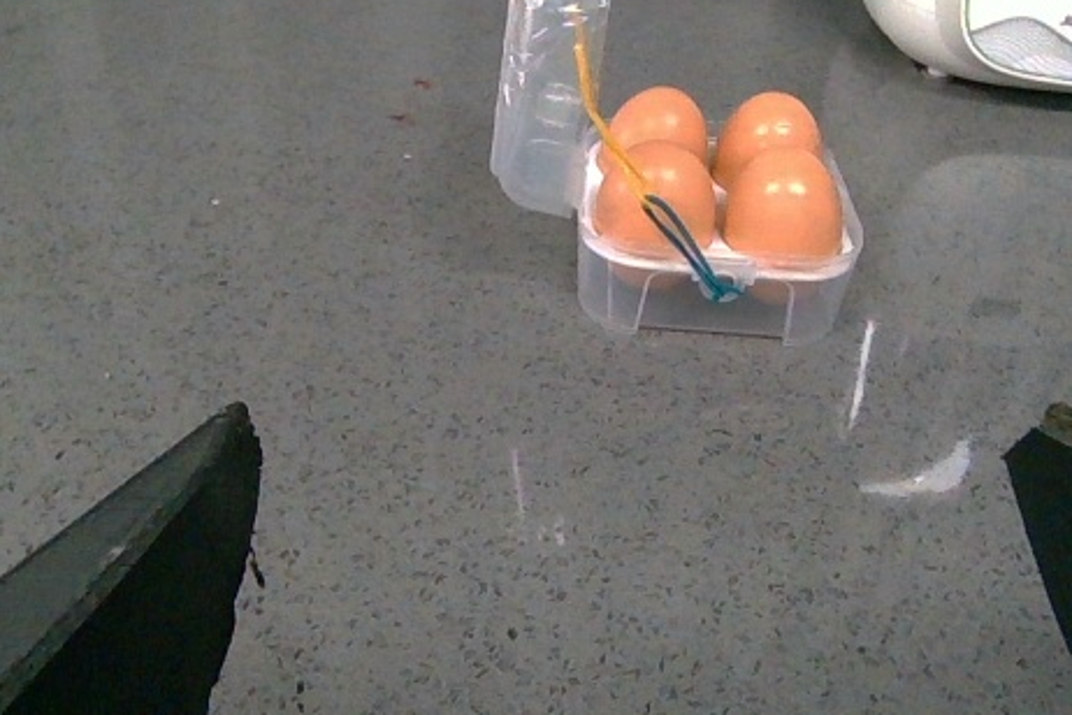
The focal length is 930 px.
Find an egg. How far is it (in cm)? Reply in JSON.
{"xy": [773, 119], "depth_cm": 34.5}
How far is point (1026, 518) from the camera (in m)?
0.100
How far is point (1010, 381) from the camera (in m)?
0.317
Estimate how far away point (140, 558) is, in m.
0.074
